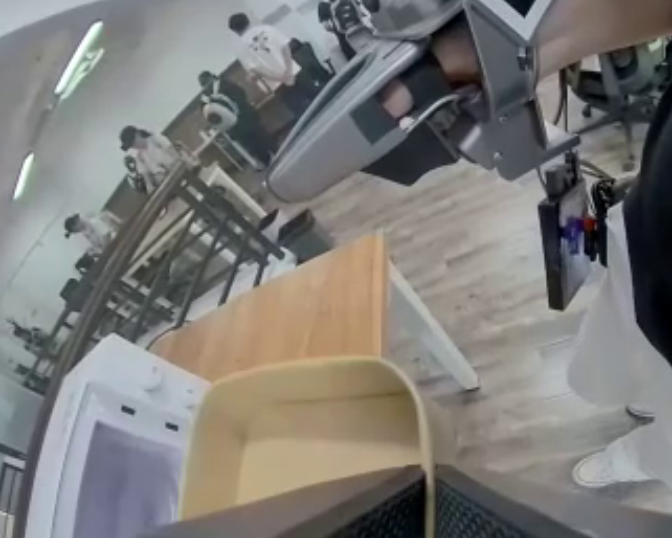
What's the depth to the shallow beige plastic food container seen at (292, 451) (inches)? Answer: roughly 6 in
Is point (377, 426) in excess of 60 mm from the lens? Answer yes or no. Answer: yes
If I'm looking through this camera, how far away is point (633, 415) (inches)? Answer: roughly 24 in
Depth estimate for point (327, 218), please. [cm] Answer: roughly 250 cm
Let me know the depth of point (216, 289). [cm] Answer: roughly 270 cm
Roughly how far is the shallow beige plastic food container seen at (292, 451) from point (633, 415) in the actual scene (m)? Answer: roughly 1.04 m
